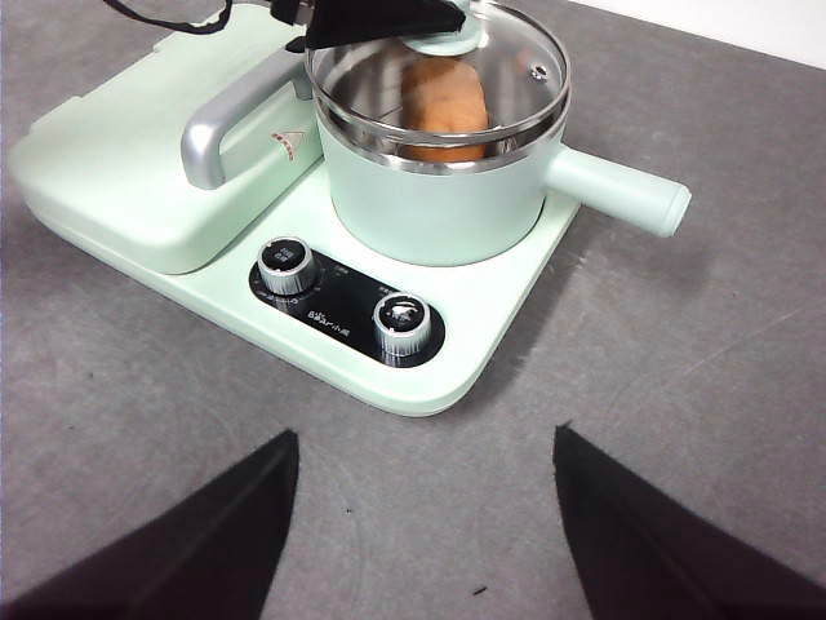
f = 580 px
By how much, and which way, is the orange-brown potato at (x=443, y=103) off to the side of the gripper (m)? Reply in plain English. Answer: Compared with the fingertips, the orange-brown potato at (x=443, y=103) sits off to the side by 0.012 m to the right.
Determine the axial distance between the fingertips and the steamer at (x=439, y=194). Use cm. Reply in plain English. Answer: Counting only the direction the gripper points, the steamer at (x=439, y=194) is ahead of the jaw tips by 22.5 cm.
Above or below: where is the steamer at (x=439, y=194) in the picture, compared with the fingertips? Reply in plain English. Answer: The steamer at (x=439, y=194) appears above the fingertips in the picture.
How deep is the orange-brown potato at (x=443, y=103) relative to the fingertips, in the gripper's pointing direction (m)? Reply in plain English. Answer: Counting only the direction the gripper points, the orange-brown potato at (x=443, y=103) is ahead of the jaw tips by 0.266 m.
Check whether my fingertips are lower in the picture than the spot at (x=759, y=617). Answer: No.
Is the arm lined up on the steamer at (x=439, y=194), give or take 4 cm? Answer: Yes.
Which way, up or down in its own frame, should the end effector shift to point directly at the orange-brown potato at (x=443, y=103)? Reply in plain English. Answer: For pointing at the orange-brown potato at (x=443, y=103), the required vertical shift in the gripper's frame is up.
